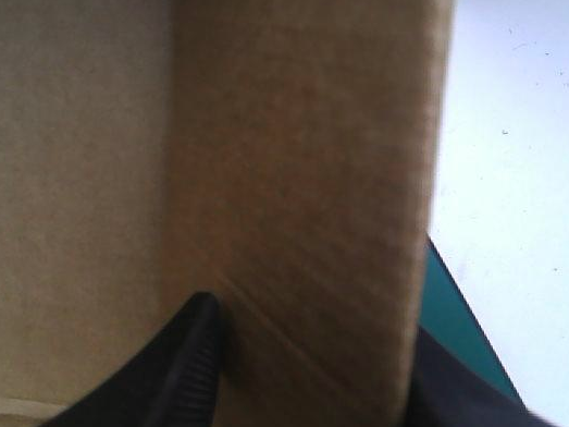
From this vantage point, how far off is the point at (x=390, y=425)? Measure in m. about 0.094m
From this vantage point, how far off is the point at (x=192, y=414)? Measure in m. about 0.096m
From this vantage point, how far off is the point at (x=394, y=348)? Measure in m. about 0.094m
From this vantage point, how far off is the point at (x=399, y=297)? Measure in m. about 0.090m
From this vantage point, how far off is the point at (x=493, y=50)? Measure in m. about 0.301m
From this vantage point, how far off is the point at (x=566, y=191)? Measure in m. about 0.314m
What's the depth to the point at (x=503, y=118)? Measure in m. about 0.308m
